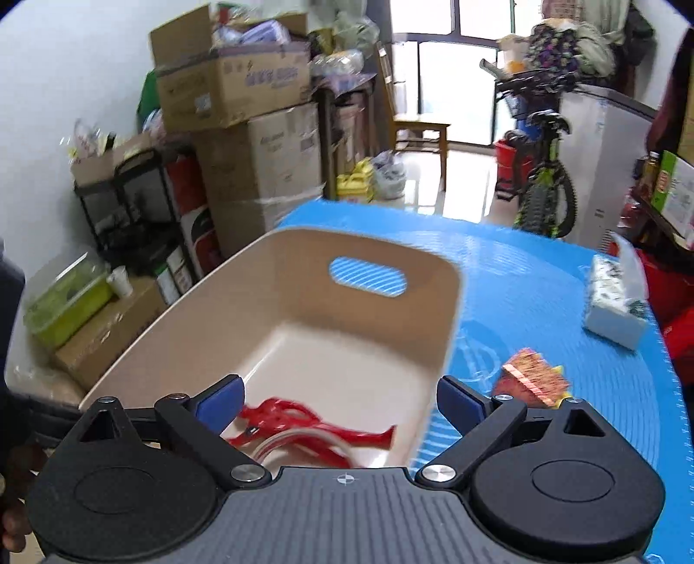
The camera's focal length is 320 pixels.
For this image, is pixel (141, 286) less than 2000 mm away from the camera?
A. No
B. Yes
B
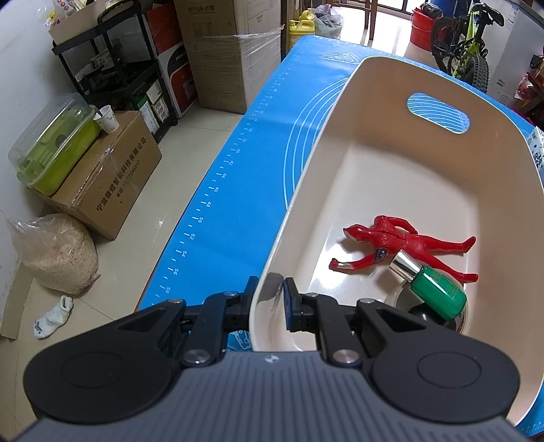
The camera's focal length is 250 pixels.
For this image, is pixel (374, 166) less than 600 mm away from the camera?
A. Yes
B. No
A
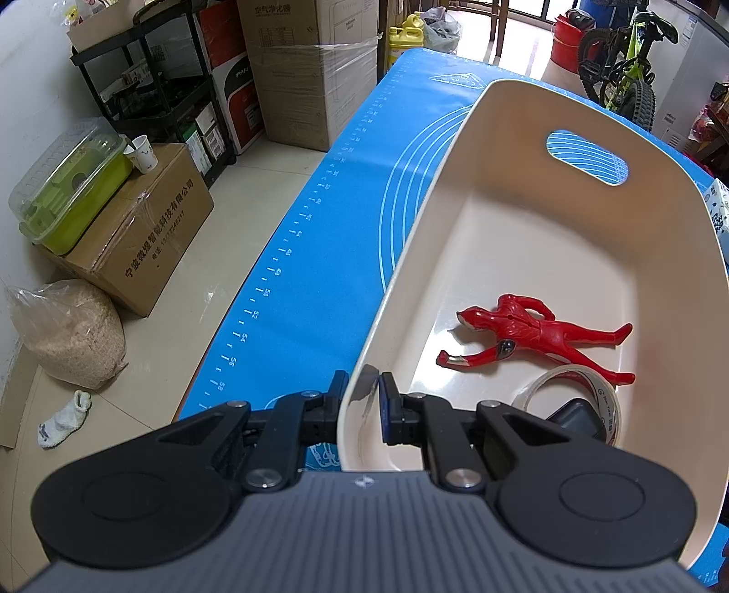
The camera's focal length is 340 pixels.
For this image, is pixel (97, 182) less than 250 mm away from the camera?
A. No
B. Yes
A
